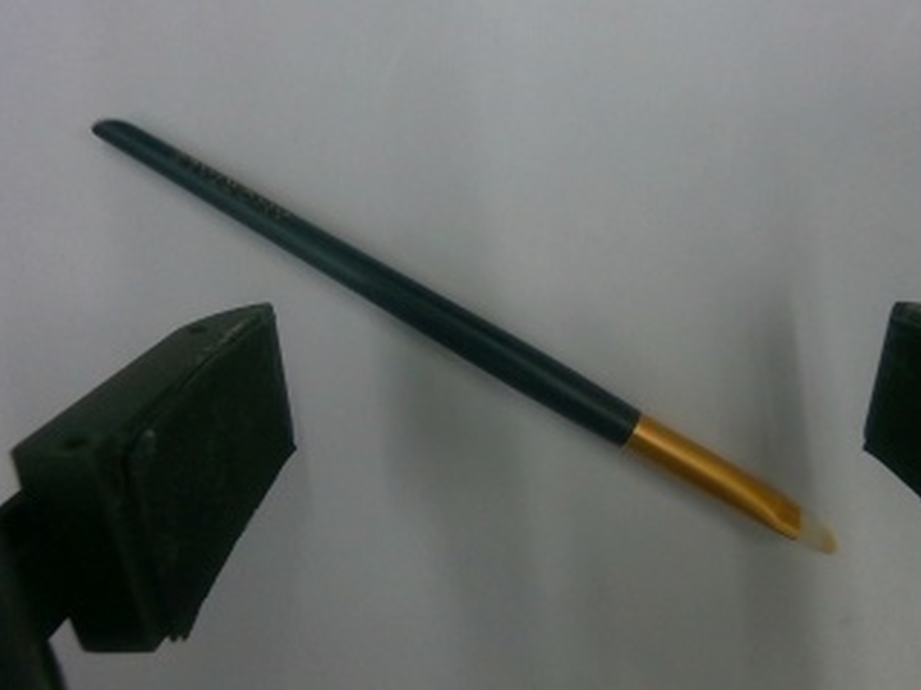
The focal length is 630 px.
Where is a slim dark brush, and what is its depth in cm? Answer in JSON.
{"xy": [398, 303], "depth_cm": 11.7}
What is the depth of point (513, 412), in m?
0.118
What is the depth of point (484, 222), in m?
0.118
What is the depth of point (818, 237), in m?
0.119
